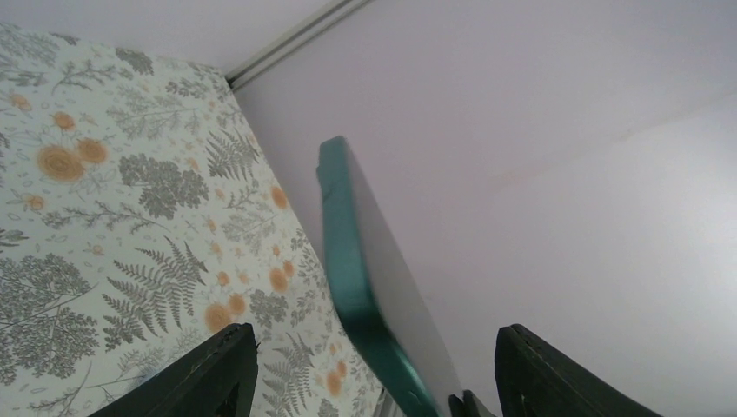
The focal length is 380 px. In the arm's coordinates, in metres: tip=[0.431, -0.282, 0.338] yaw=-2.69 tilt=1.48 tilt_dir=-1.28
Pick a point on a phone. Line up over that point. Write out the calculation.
Phone: pixel (348, 287)
Going straight down, the gripper lands at: (377, 343)
Error right in the picture: about -0.030 m
Error up in the picture: about -0.011 m, after correcting for the viewing angle (in raw pixels, the point is above the landing spot)
Picture right, in the arm's axes = (cos(yaw), sin(yaw)) = (cos(-2.69), sin(-2.69)) = (-0.900, -0.436)
Picture up, in the arm's axes = (-sin(yaw), cos(yaw)) = (0.436, -0.900)
Move = error right * picture right + error up * picture up = -0.030 * (-0.900, -0.436) + (-0.011) * (0.436, -0.900) = (0.022, 0.023) m
Target = tip + move = (0.431, -0.282) + (0.022, 0.023) = (0.453, -0.259) m
Length of the move = sqrt(0.022^2 + 0.023^2) = 0.032 m
Already lined up (within 0.02 m)? 0.032 >= 0.02, so no
